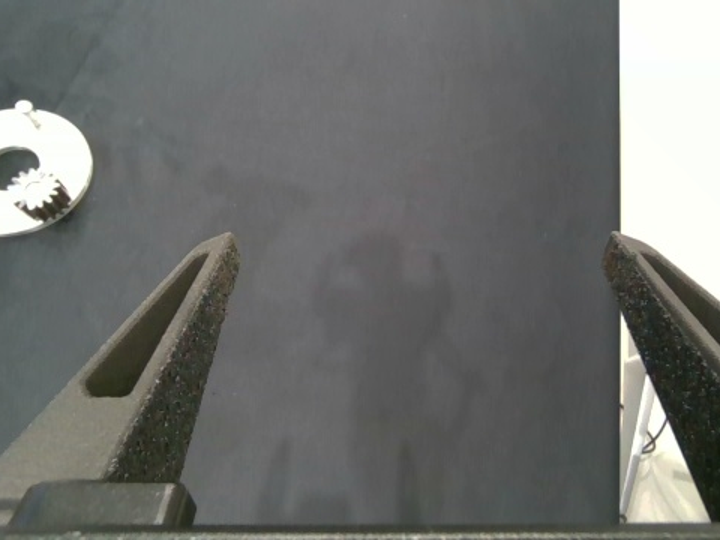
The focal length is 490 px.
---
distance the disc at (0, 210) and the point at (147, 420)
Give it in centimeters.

49.1 cm

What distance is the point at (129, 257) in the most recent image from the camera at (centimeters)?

46.4 cm

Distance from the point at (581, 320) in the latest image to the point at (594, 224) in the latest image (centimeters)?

11.5 cm

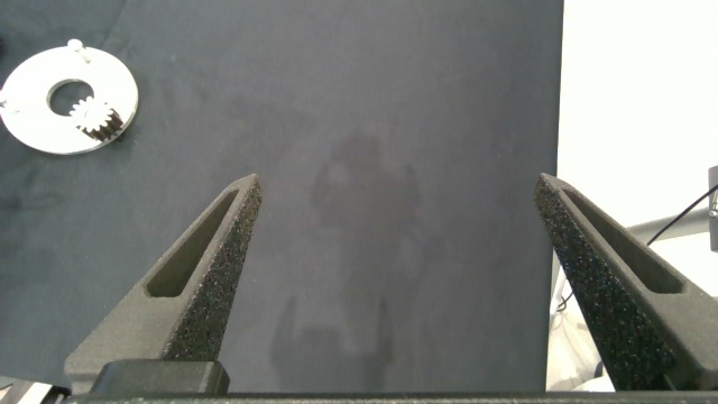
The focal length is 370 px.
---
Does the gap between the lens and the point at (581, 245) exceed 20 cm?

no

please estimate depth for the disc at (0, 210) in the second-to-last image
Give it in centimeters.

45.9 cm

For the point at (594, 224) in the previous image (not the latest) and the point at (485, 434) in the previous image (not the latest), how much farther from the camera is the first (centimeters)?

9.1 cm

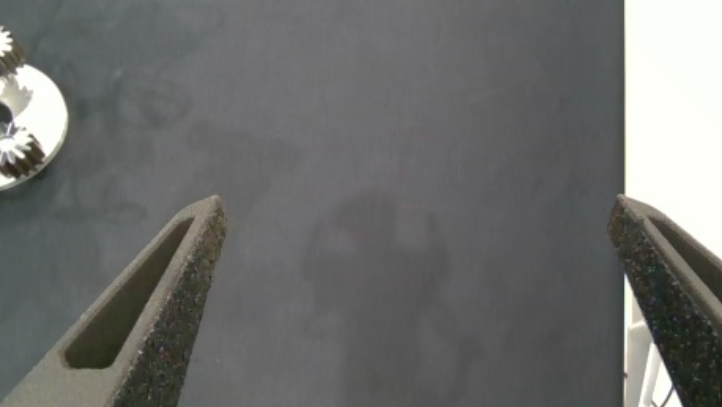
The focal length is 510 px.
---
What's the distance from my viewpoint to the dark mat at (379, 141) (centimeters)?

52.3 cm

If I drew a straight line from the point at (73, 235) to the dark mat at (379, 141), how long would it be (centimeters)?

29.4 cm

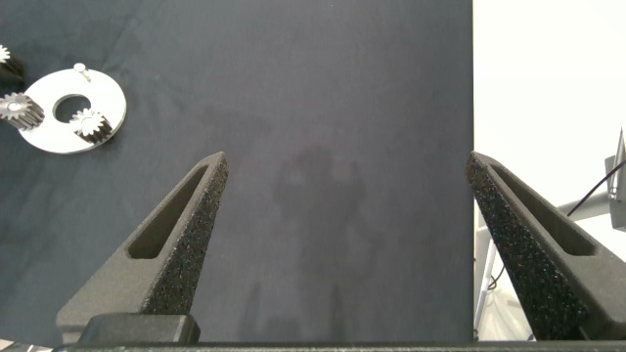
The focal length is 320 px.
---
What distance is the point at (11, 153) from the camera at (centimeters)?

43.3 cm

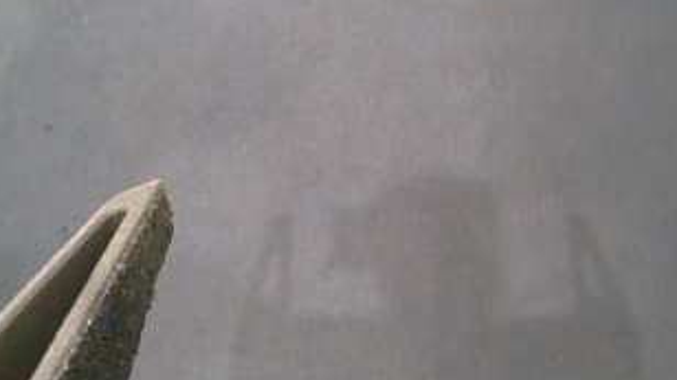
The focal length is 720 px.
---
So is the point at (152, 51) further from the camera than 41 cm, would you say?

no

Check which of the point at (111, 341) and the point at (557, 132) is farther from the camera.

the point at (557, 132)

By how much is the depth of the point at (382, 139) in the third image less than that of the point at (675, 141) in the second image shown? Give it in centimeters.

22.0 cm

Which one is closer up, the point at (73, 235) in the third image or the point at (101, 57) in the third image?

the point at (73, 235) in the third image

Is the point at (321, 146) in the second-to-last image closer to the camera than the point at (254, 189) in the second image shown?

no

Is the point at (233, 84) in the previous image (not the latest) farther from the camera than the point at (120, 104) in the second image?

yes

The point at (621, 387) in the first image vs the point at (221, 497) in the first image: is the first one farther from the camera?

yes

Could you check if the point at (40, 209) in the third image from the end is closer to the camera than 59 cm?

yes

